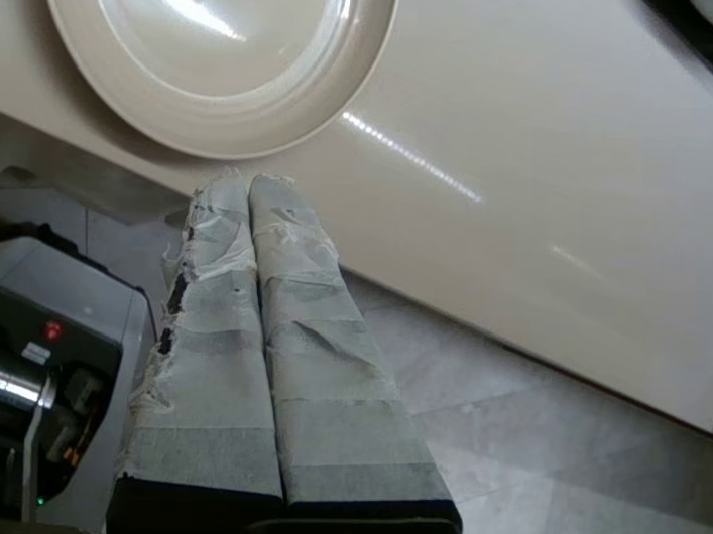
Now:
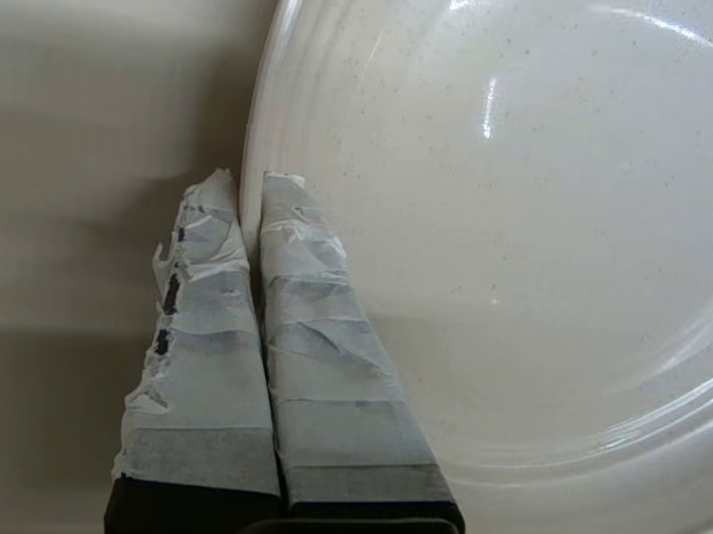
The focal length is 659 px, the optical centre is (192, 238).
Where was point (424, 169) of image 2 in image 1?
out of view
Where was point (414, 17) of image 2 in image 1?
out of view
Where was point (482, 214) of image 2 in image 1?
out of view
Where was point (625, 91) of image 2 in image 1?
out of view
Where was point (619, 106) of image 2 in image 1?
out of view
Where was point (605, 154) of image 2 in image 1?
out of view
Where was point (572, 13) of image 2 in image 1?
out of view
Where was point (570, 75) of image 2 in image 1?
out of view
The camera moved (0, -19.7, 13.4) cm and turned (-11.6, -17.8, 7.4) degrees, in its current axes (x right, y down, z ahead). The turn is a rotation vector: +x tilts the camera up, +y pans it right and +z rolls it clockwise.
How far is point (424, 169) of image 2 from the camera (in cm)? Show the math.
Match in image 1: out of view, so can't triangulate
Estimated depth ≈ 14.6 cm
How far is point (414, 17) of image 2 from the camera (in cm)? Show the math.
Match in image 1: out of view, so can't triangulate
Estimated depth ≈ 13.3 cm
